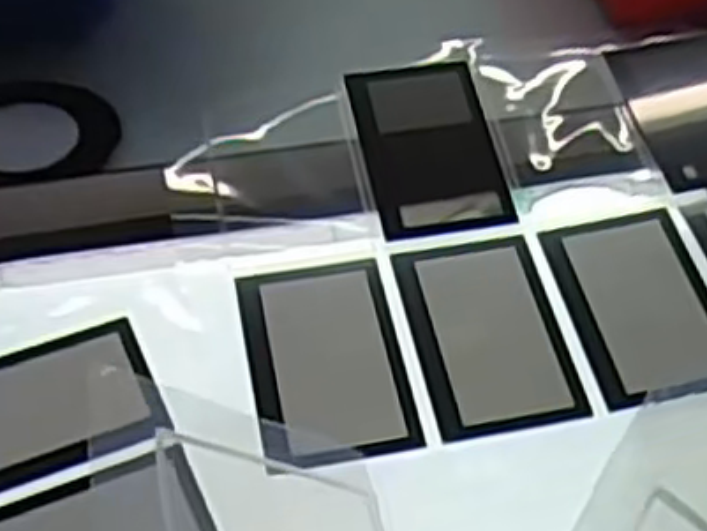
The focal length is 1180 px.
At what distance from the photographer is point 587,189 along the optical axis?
1.510ft

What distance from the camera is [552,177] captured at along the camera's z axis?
18.28 inches

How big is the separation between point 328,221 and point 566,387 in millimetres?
114

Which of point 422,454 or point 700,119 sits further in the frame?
point 700,119

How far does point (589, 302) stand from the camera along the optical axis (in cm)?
42.2

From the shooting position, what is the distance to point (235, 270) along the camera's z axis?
1.435 ft

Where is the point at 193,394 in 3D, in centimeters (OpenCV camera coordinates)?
(-5.3, 4.3, 39.8)

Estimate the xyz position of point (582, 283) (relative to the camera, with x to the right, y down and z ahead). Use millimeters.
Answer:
(84, 6, 428)

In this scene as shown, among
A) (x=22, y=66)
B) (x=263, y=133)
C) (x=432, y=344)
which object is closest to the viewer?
(x=432, y=344)

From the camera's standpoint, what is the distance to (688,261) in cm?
43.2

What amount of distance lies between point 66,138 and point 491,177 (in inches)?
7.41

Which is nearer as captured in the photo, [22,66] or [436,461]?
[436,461]

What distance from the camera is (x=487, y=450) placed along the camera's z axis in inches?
15.05

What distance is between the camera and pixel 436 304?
0.42 m

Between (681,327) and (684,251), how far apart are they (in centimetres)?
3.8

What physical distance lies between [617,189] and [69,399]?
220 millimetres

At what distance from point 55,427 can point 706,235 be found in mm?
244

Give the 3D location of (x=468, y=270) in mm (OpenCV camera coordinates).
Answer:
(42, 2, 435)

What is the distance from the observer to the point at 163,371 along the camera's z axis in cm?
40.6

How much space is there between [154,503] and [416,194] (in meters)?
0.16

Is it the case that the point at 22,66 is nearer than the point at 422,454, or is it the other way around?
the point at 422,454

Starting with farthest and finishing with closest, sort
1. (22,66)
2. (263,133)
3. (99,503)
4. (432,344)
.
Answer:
1. (22,66)
2. (263,133)
3. (432,344)
4. (99,503)

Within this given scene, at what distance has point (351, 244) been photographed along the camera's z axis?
17.52 inches
